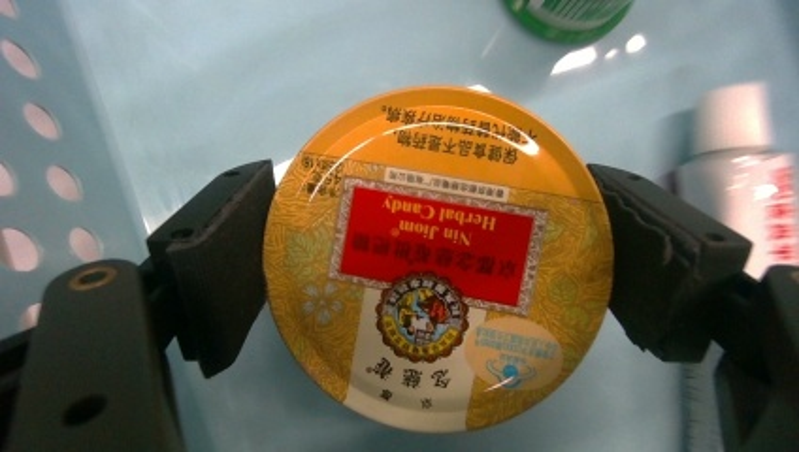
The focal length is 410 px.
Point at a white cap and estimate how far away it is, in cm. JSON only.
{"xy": [733, 121], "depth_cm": 9.8}
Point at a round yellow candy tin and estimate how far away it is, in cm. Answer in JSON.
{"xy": [440, 243], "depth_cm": 7.4}
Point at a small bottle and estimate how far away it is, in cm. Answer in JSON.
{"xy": [735, 177], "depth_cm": 9.6}
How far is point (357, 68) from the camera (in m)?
0.113
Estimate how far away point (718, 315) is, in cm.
6.3
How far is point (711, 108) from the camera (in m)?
0.101
